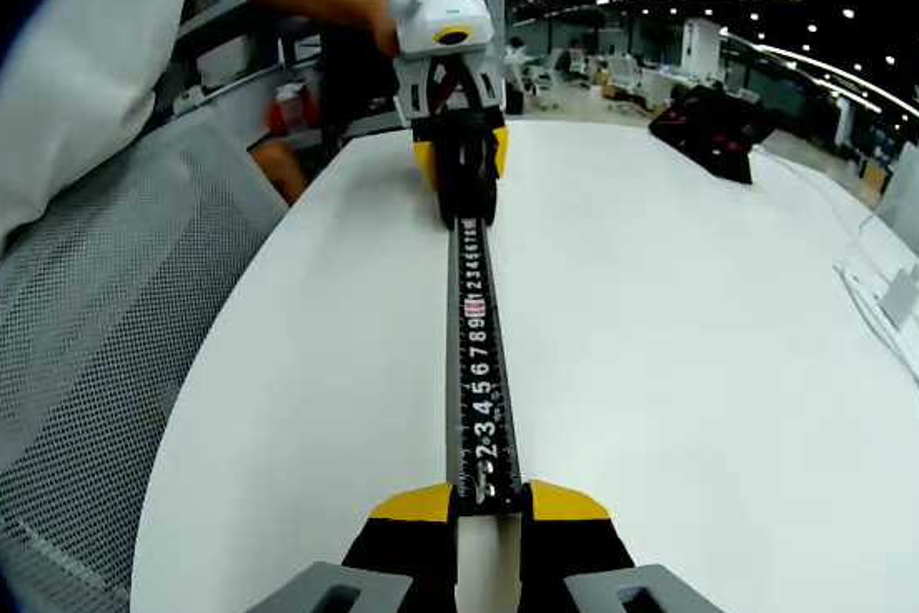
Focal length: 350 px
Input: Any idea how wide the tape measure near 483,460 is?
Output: ~2.5 cm.
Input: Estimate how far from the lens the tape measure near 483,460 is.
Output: ~12.3 cm.
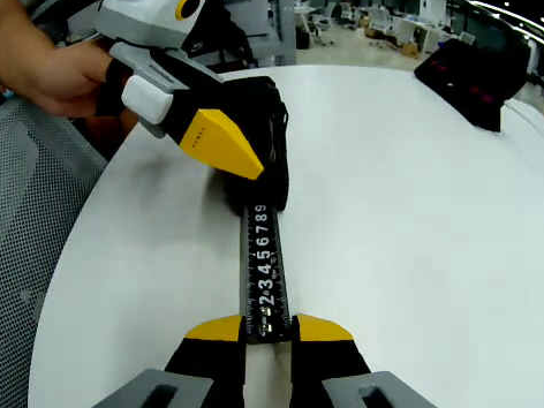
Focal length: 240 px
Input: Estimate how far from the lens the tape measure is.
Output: ~11.3 cm.
